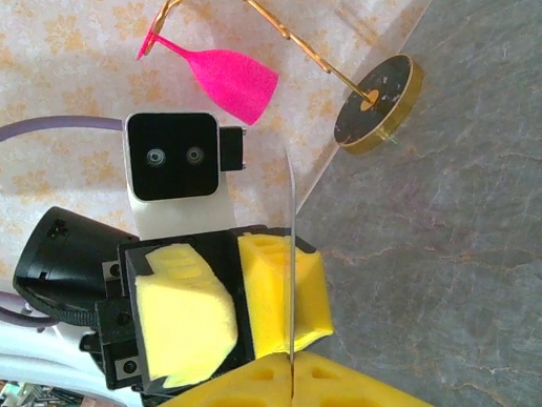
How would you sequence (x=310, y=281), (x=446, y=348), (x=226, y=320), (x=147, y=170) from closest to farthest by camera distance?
1. (x=226, y=320)
2. (x=310, y=281)
3. (x=147, y=170)
4. (x=446, y=348)

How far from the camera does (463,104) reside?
436 mm

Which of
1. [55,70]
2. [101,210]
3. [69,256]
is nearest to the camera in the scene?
[69,256]

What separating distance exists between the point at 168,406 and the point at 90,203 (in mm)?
638

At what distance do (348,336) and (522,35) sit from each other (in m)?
0.36

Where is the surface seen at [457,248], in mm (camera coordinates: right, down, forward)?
(162, 39, 346)

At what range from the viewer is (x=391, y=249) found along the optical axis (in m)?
0.42

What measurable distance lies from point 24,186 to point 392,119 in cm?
53.2

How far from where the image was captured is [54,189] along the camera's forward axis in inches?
24.87

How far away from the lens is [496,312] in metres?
0.28

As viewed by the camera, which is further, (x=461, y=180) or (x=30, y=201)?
(x=30, y=201)

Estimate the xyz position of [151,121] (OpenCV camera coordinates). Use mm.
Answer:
(-54, -37, 192)

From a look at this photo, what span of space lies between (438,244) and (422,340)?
8.9 centimetres

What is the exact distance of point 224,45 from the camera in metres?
0.65

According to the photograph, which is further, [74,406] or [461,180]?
[74,406]

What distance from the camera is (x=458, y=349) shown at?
0.974ft

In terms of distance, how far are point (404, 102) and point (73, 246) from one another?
42.4 cm

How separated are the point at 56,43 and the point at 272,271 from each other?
59.1cm

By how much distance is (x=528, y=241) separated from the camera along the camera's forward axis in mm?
293

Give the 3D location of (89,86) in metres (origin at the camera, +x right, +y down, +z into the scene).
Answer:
(-0.262, -0.169, 0.616)

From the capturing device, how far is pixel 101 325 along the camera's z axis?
184mm

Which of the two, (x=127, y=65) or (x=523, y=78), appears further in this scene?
(x=127, y=65)

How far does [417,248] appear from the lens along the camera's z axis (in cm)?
38.7
